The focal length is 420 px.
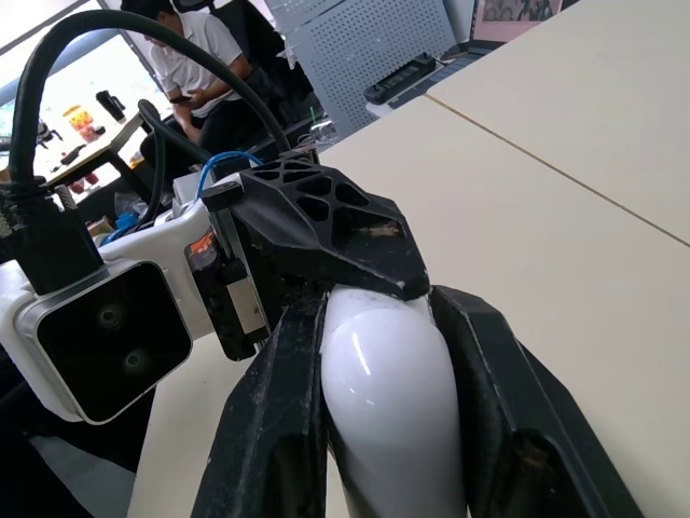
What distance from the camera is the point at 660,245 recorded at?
0.835 feet

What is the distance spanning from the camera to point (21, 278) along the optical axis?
5.28 inches

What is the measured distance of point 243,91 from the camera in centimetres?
17.8

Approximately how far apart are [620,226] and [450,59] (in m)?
1.045

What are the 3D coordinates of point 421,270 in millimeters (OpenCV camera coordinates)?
(13, 2, 74)

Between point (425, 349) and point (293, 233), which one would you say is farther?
point (293, 233)

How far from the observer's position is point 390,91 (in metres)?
1.201

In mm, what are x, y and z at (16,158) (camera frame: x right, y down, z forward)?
(-95, -30, 120)

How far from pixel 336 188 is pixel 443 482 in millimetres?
66

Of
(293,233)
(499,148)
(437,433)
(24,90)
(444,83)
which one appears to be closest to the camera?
(437,433)

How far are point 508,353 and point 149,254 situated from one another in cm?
13.1

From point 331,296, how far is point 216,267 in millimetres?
70

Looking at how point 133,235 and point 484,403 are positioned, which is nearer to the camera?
point 484,403

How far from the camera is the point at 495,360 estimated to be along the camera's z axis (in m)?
0.063

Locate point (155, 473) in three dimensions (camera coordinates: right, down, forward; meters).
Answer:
(-0.146, 0.164, 0.322)

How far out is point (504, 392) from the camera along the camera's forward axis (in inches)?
2.31

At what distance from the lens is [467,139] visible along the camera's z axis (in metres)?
0.463

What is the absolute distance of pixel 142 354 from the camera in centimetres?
14.0

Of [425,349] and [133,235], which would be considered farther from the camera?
[133,235]

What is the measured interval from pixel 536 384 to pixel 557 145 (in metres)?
0.379

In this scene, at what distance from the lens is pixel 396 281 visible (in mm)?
73

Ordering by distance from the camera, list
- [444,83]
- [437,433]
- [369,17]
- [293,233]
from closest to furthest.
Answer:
[437,433] < [293,233] < [444,83] < [369,17]
